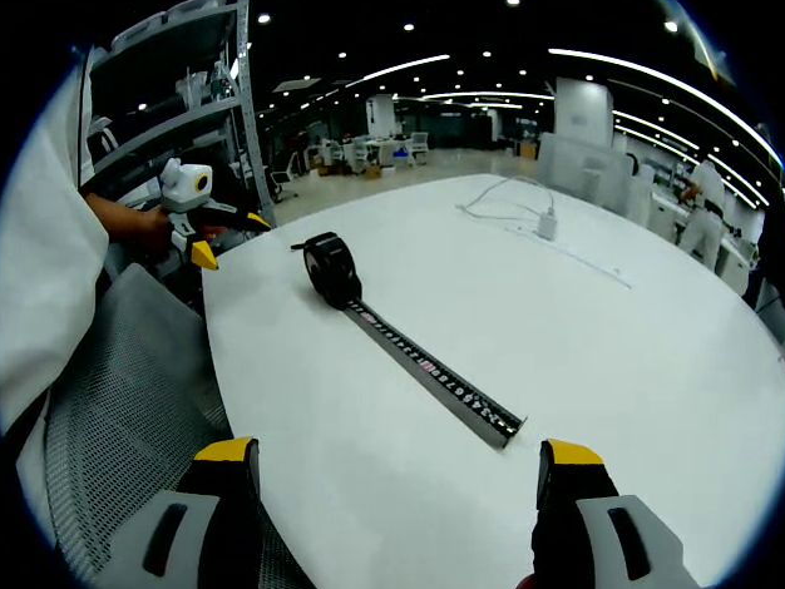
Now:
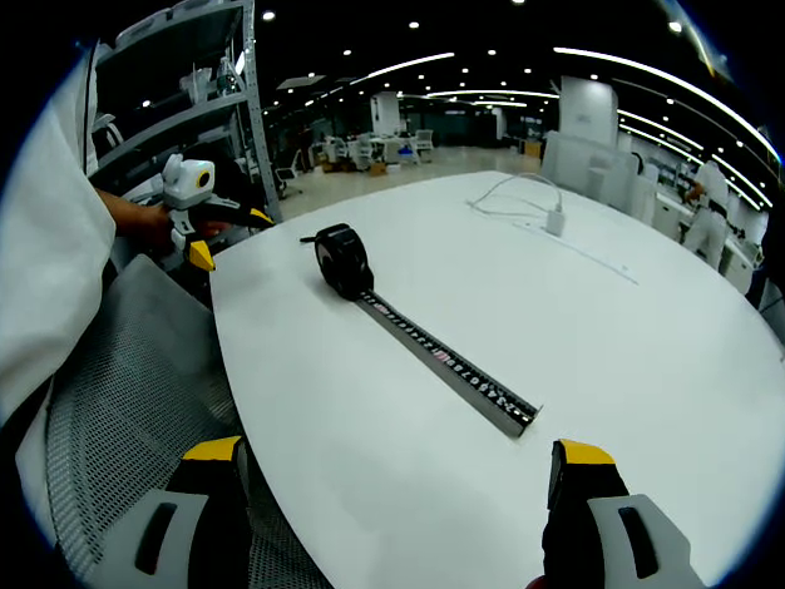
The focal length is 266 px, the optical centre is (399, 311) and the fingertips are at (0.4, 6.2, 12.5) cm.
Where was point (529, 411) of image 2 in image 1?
[513, 423]
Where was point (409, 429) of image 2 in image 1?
[394, 439]
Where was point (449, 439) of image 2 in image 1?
[433, 449]
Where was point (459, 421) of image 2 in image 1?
[444, 431]
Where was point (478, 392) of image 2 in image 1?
[462, 403]
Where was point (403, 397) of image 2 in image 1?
[388, 407]
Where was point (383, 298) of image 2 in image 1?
[370, 307]
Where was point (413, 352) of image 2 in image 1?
[399, 362]
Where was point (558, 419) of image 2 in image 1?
[542, 432]
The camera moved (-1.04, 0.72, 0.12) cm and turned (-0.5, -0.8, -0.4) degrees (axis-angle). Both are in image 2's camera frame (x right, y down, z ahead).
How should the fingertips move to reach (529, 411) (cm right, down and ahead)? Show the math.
Match in image 1: (513, 423)
Lens distortion: too large to triangulate
Depth by eye ≈ 18.2 cm
Right of the camera ≈ 10.3 cm
Down from the camera ≈ 8.0 cm
From the fingertips = (right, down, depth) - fingertips = (10.3, 8.0, 18.2) - (0.4, 6.2, 12.5) = (9.9, 1.8, 5.7) cm
Would the fingertips close on that exact spot? no
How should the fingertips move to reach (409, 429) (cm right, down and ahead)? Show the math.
Match in image 1: (394, 439)
Lens distortion: too large to triangulate
Depth by eye ≈ 19.6 cm
Right of the camera ≈ 0.8 cm
Down from the camera ≈ 9.3 cm
From the fingertips = (right, down, depth) - fingertips = (0.8, 9.3, 19.6) - (0.4, 6.2, 12.5) = (0.4, 3.1, 7.1) cm
Would the fingertips close on that exact spot? no
